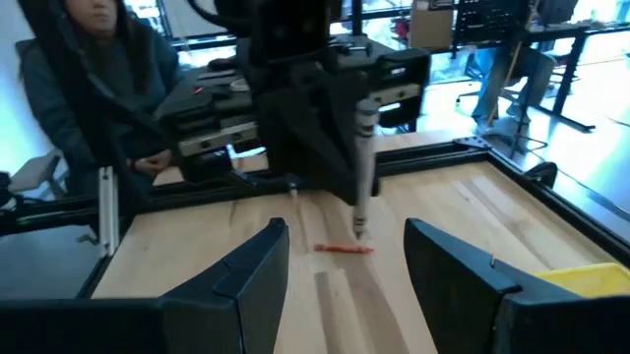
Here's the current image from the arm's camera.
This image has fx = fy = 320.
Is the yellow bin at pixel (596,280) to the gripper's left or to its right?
Right.
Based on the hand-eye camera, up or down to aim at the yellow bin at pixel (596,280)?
Down.
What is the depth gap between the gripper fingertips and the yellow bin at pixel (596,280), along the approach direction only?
19.9 cm.
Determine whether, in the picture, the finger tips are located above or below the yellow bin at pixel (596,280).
Above.
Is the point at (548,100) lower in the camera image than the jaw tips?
No.
